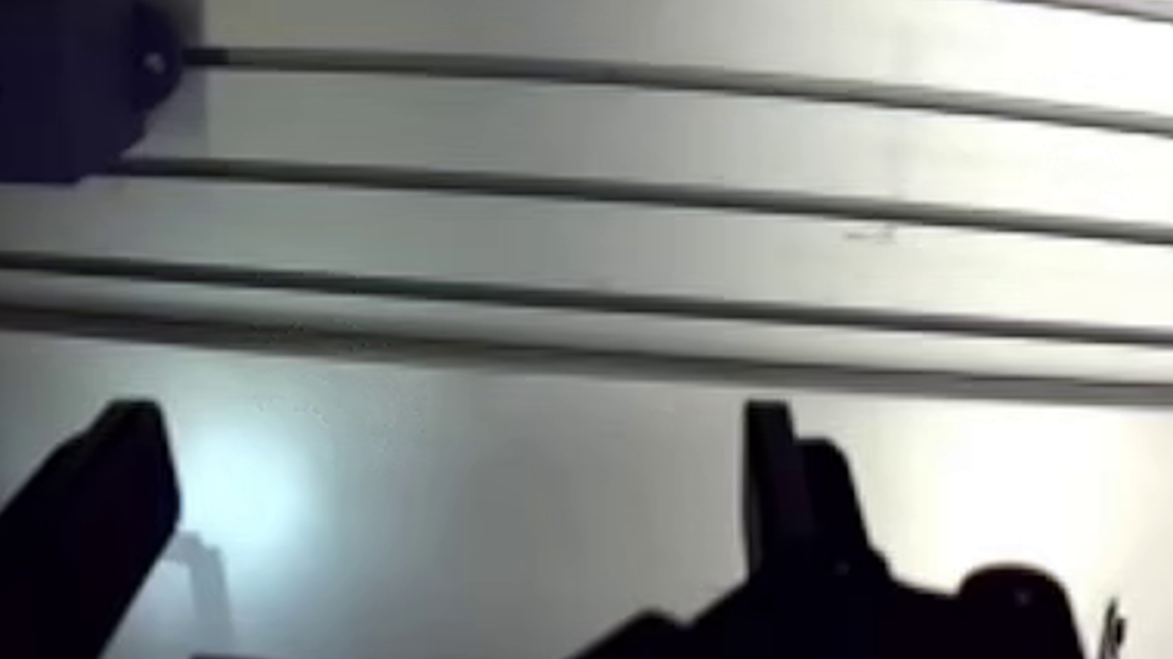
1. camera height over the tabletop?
About 478 mm
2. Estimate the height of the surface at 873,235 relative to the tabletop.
About 0 mm
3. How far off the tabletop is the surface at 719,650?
About 391 mm
